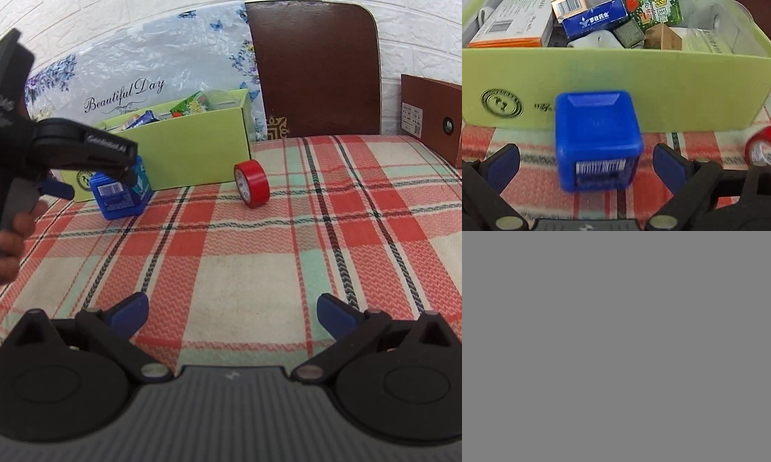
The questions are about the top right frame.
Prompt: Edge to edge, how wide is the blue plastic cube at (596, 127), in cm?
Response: 5.4 cm, roughly.

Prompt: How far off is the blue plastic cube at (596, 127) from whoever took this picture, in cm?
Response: Approximately 16.3 cm.

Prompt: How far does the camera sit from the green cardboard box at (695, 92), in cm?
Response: Its depth is about 19.0 cm.

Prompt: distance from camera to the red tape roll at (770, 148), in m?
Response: I'd say 0.172 m.

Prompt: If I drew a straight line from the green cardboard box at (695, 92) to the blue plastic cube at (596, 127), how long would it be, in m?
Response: My estimate is 0.085 m.

